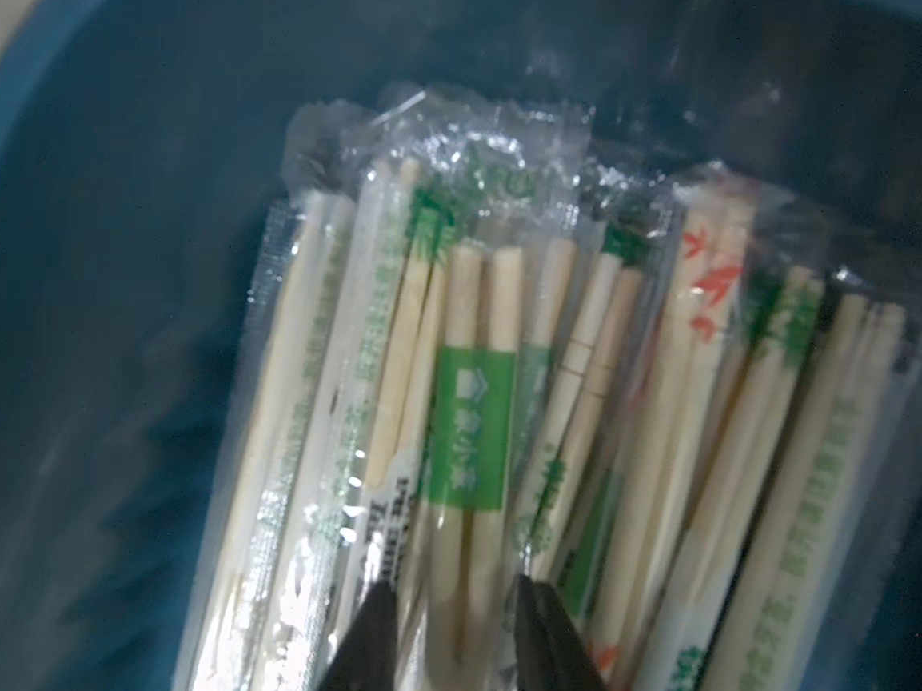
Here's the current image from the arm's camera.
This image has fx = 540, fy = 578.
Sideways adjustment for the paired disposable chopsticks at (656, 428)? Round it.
4 cm to the right.
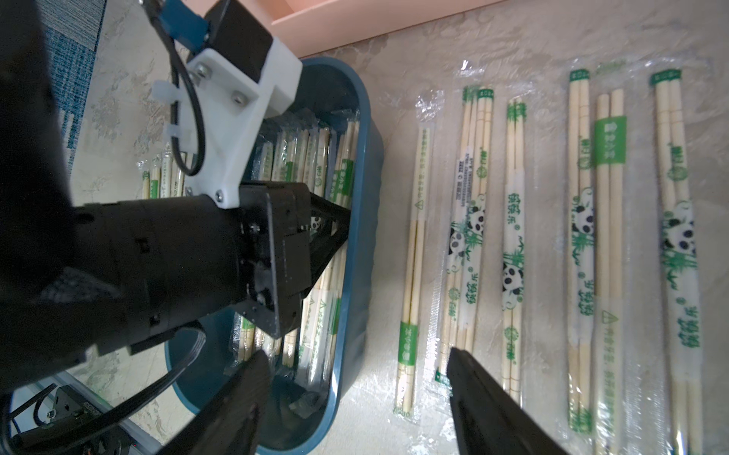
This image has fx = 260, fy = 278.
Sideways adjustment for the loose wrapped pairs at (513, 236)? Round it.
10 cm to the right.
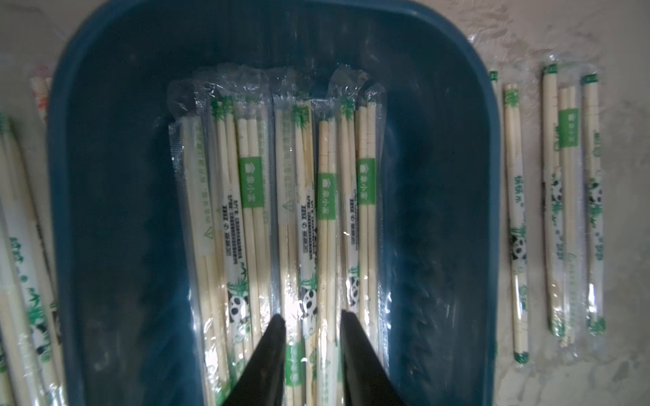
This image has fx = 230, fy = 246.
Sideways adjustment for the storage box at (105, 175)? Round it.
8 cm to the left.
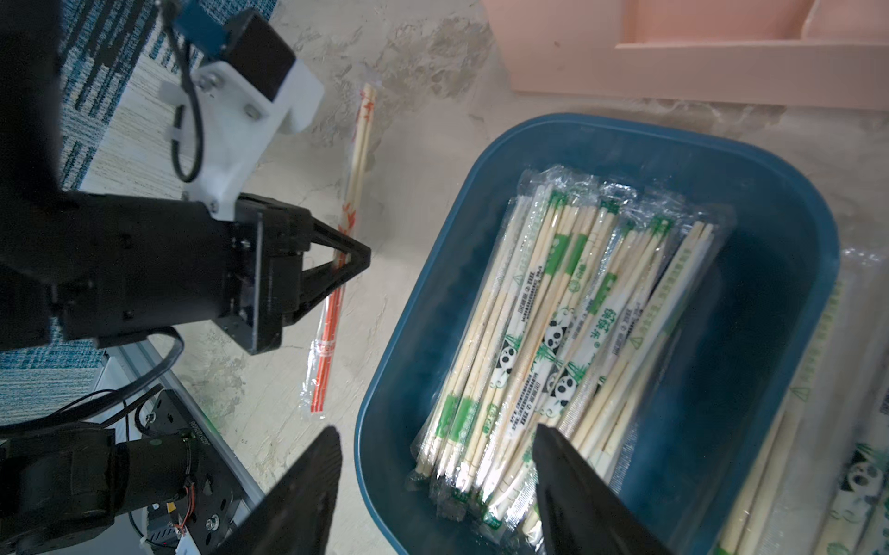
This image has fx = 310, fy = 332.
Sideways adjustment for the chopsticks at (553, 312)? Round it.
8 cm to the right.
